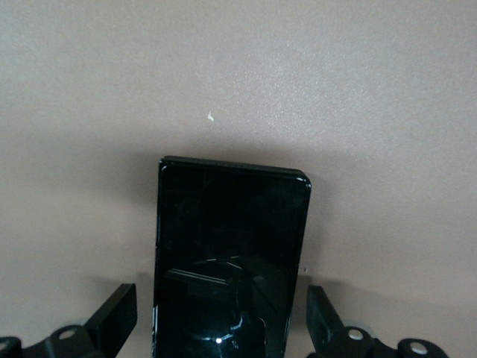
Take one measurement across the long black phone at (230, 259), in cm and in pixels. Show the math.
Real size ≈ 6.8 cm
Opposite edges: (155, 256), (299, 262)
Size in pixels = √((299 - 155)² + (262 - 256)²) = 144 px
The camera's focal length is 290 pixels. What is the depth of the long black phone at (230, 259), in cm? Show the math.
Distance = focal length · real size / size in pixels = 290 · 6.8 / 144 = 13.7 cm
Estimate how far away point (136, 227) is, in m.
0.154
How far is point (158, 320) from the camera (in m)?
0.142
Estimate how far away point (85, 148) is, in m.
0.148
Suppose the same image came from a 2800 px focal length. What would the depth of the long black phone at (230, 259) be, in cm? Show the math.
Distance = focal length · real size / size in pixels = 2800 · 6.8 / 144 = 132.2 cm
